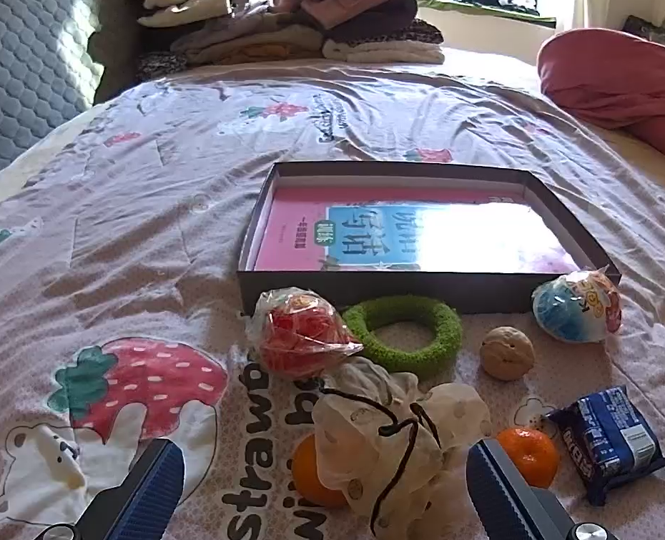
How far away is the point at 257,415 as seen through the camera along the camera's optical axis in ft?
0.782

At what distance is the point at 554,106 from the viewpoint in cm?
77.8

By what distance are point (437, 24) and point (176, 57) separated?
6.656 ft

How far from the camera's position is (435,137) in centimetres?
64.7

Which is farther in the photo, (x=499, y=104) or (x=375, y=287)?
(x=499, y=104)

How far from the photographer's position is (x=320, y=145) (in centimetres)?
60.1

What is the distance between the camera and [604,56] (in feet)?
2.573

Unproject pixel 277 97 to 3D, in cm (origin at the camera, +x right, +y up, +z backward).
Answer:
(-10.3, 33.4, -80.3)

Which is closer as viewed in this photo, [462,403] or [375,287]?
[462,403]

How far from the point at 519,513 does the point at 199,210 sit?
0.424 metres

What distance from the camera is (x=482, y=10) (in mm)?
2512

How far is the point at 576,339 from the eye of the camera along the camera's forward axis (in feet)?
0.859

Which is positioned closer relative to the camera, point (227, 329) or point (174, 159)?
point (227, 329)

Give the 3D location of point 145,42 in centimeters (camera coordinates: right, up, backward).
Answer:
(-61.4, 78.4, -125.1)

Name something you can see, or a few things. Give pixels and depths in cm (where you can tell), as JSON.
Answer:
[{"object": "dotted drawstring pouch", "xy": [393, 453], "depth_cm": 16.4}, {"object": "walnut", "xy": [508, 352], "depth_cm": 24.9}, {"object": "shallow dark box", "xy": [493, 295], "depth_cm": 30.8}, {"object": "green ring", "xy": [447, 331]}, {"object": "red wrapped ball", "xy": [300, 338], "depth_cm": 22.5}, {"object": "egg-shaped toy pack", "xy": [575, 310], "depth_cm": 25.8}]

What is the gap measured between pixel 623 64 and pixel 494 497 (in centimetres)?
105.3

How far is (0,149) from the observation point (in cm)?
67.2

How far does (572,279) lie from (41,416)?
1.177 feet
